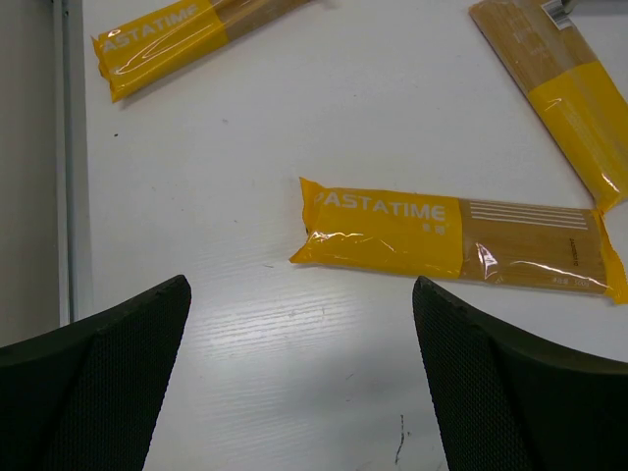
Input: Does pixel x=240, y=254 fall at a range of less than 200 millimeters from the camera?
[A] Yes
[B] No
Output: B
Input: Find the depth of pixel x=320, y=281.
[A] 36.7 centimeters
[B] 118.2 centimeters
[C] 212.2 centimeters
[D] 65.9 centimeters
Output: A
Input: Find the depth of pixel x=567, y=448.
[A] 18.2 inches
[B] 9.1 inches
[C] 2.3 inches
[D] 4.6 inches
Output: C
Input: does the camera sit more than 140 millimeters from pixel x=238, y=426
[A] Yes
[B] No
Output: A
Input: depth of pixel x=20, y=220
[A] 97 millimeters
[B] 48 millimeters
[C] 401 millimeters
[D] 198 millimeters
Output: C
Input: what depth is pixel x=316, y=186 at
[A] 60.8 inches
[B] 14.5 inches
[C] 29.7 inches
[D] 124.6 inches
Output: B
